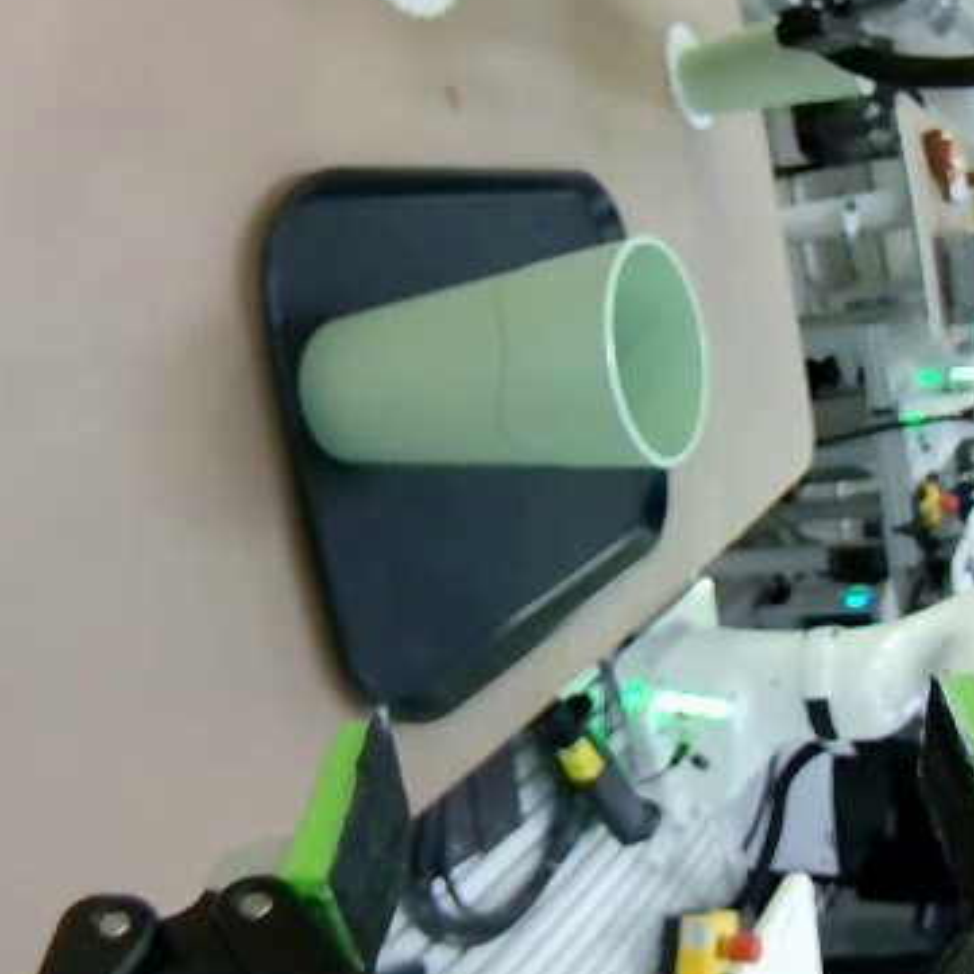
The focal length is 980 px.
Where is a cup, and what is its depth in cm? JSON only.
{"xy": [503, 389], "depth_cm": 35.1}
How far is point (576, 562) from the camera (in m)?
0.598
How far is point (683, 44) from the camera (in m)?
0.865
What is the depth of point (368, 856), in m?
0.106
